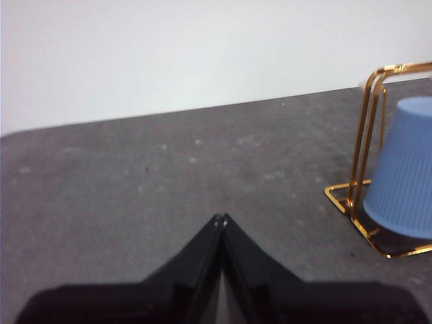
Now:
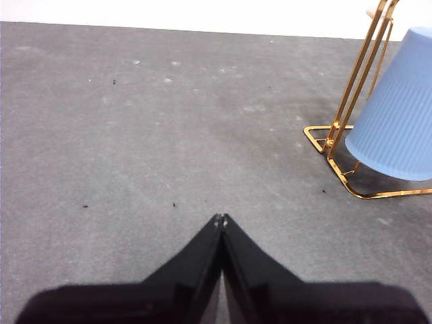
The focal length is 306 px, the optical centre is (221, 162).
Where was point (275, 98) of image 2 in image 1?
[292, 161]
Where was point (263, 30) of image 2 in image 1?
[274, 94]
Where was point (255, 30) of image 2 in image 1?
[266, 96]
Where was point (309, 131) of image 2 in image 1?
[330, 191]
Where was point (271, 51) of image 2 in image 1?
[284, 114]
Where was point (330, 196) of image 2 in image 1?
[359, 259]
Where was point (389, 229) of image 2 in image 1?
[423, 289]
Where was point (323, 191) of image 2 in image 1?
[352, 255]
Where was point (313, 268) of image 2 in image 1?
out of view
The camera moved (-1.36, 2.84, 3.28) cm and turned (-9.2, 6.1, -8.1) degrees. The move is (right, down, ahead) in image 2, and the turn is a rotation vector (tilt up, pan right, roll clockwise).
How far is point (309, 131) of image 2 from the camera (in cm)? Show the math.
Same point in image 1: (330, 191)
Lens distortion: small
Corrected for the turn = (330, 191) rotated by (9.2, -6.1, 8.1) degrees = (293, 154)
Shift in y = 154 - 131 = 23 px
Pixels from centre = 154 - 162 = -8 px
Depth = (focal length × move down - pixels from centre × move ahead) / shift = (306 × 2.84 - (-8) × 3.28) / 23 = (869.04 - (-26.24)) / 23 = 895.28 / 23 = 38.9 cm
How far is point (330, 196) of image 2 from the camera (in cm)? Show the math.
Same point in image 1: (359, 259)
Lens distortion: small
Corrected for the turn = (359, 259) rotated by (9.2, -6.1, 8.1) degrees = (307, 219)
Shift in x = 307 - 330 = -23 px
Pixels from centre = 307 - 221 = 86 px
Depth = (focal length × move right - pixels from centre × move ahead) / shift = (306 × (-1.36) - 86 × 3.28) / (-23) = (-416.16 - 282.08) / (-23) = -698.24 / (-23) = 30.4 cm
